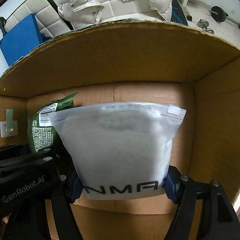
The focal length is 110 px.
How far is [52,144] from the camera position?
10.8 cm

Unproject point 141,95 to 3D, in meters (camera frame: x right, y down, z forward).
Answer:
(0.029, -0.033, 0.145)

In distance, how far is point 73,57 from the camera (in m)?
0.078

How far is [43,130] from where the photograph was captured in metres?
0.106

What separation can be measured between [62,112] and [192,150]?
0.171m

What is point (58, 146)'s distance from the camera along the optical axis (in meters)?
0.111

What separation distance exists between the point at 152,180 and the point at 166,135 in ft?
0.126

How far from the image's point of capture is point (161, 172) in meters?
0.079

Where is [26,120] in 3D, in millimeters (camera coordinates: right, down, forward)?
(-195, -1, 177)

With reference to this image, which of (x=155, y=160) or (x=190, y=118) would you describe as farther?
(x=190, y=118)

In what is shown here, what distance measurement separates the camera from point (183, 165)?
143mm

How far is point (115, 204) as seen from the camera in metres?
0.167

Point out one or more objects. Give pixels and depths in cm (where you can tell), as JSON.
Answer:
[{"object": "frosted white zip pouch", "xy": [118, 147], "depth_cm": 7.7}, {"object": "blue board", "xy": [20, 40]}, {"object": "green packet", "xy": [41, 133], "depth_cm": 10.6}]

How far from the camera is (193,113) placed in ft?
0.448

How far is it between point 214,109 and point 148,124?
88 millimetres

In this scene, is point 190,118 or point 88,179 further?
point 190,118

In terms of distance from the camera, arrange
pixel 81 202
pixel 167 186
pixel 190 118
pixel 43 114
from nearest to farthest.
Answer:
pixel 167 186 < pixel 43 114 < pixel 190 118 < pixel 81 202
